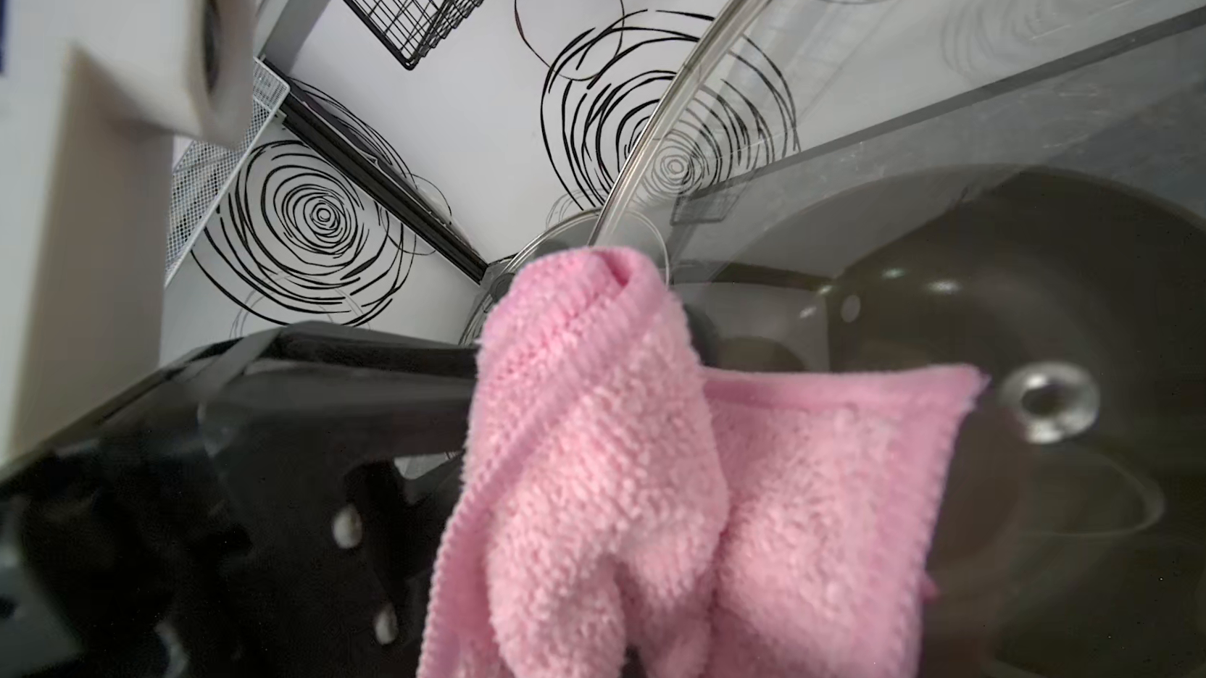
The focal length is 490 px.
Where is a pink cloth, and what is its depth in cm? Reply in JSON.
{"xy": [695, 514], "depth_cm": 8.1}
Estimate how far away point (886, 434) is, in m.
0.082
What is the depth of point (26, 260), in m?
0.069
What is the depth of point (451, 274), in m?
0.887
